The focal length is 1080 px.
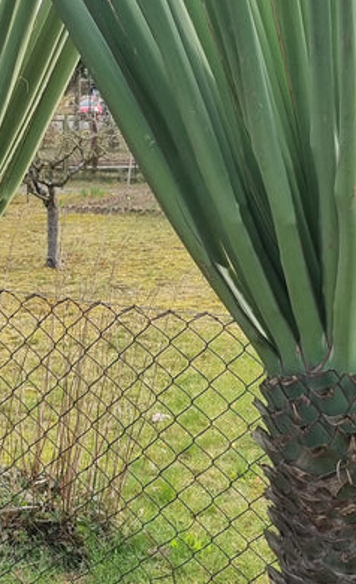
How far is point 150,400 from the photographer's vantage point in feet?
17.3

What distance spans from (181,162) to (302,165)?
19cm

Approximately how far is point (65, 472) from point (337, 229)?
2852mm

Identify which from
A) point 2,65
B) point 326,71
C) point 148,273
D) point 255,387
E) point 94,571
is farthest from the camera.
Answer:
point 148,273

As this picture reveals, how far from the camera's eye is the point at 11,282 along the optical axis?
9.18 metres

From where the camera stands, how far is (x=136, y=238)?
11448 mm

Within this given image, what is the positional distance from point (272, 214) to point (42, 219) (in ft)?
41.7

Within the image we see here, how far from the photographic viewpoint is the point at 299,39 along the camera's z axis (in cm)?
162

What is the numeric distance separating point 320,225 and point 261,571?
2.67 meters

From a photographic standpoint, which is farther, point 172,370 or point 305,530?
point 172,370

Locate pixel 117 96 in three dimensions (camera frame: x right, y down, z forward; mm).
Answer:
(-91, -292, 1619)

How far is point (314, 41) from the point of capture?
56.8 inches

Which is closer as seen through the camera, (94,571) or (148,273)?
(94,571)

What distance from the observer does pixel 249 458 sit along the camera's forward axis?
16.9 ft

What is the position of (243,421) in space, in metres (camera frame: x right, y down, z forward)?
(0.31, 0.63, 5.35)

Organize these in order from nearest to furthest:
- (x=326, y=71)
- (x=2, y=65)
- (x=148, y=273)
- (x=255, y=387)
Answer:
(x=326, y=71)
(x=2, y=65)
(x=255, y=387)
(x=148, y=273)

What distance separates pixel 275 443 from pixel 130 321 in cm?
522

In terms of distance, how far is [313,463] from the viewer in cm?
165

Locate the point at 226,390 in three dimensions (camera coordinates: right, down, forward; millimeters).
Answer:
(262, 534, 5963)

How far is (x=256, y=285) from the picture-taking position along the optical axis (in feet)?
5.36

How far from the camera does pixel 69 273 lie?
31.4 feet

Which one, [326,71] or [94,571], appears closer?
[326,71]

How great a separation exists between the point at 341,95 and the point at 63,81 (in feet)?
3.55
